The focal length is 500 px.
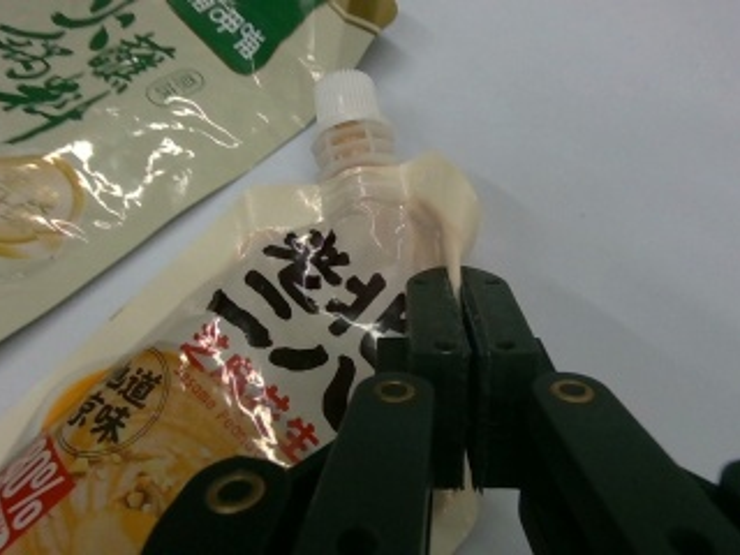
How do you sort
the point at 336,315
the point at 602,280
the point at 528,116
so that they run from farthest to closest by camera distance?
the point at 528,116
the point at 602,280
the point at 336,315

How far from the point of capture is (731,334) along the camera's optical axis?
120 mm

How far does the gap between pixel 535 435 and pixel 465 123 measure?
0.353 ft

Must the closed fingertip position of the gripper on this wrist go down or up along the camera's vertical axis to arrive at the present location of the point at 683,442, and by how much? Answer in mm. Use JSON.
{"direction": "down", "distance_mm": 32}

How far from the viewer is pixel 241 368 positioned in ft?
0.36

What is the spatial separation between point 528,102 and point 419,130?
0.115 ft

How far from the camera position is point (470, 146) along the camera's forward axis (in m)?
0.15

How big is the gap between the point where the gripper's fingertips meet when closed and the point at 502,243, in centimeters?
3.3

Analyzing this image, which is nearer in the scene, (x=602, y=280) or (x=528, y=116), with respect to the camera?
(x=602, y=280)

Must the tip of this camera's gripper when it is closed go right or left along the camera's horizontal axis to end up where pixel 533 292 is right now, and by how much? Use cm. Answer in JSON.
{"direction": "right", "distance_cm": 2.5}

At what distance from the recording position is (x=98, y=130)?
147 millimetres

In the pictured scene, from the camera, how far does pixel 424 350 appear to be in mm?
76

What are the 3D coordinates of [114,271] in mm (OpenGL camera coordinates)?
(-67, 2, -138)

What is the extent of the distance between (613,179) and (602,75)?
3.9 cm

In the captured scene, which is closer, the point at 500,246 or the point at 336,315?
the point at 336,315

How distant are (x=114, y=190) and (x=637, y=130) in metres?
0.15

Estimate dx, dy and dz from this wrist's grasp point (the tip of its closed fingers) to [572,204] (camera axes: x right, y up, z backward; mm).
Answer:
(39, 27, -25)

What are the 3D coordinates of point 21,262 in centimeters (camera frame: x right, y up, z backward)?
(-8.9, 0.4, -13.5)

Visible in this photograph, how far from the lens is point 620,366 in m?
0.12

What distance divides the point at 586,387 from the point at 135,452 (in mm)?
85

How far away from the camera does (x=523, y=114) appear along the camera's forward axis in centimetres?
14.9

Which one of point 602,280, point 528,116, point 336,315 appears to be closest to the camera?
point 336,315

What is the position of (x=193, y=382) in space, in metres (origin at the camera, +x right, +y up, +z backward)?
(-0.037, -0.022, -0.108)

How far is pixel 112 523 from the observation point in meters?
0.10

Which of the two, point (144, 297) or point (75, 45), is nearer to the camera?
point (144, 297)

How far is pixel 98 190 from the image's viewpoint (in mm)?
142
